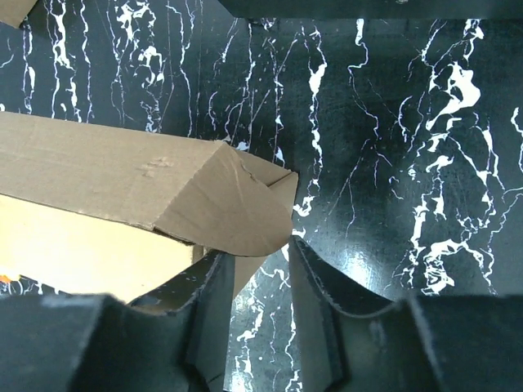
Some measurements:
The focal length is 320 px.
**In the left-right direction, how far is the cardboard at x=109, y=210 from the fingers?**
left 59 millimeters

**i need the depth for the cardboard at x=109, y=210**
126 millimeters

